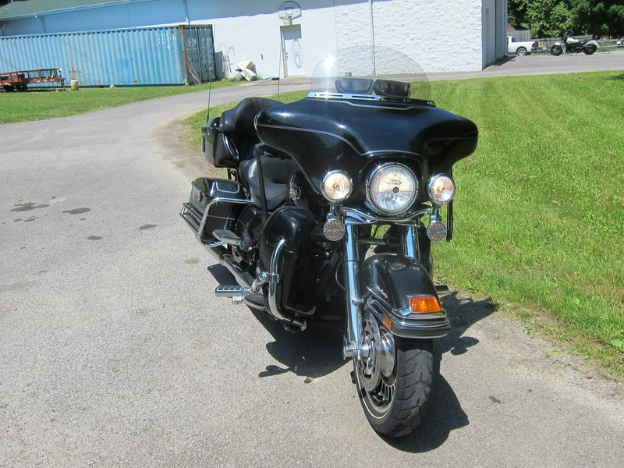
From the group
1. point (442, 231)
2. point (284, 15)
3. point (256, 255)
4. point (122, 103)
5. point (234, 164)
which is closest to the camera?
point (442, 231)

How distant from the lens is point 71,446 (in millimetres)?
3356

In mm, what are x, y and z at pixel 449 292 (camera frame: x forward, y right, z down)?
(5103, 1117, 478)

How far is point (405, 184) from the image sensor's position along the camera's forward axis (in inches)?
130

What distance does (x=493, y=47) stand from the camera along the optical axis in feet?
108

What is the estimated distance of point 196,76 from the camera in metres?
31.5

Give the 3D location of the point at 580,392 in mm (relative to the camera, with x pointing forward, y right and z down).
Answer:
(3711, 1592, 941)

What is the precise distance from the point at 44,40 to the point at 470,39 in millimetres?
22858

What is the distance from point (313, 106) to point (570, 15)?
2304 inches

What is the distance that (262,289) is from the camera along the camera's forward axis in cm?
409

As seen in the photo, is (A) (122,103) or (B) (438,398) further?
(A) (122,103)

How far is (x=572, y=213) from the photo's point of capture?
6639 mm

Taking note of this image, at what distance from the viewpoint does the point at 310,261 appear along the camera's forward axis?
12.6 ft

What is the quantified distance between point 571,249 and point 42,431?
4444 mm

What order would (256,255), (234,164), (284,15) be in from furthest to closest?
(284,15)
(234,164)
(256,255)

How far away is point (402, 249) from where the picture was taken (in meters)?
3.66

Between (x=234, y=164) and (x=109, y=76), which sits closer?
(x=234, y=164)

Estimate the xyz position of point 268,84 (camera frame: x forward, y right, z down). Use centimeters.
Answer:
(2758, -188, -651)

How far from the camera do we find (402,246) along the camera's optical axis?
3.60 m

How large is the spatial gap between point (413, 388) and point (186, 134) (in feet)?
37.5

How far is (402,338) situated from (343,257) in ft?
2.01

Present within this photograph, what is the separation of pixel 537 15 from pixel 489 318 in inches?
2540

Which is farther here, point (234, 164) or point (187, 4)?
point (187, 4)
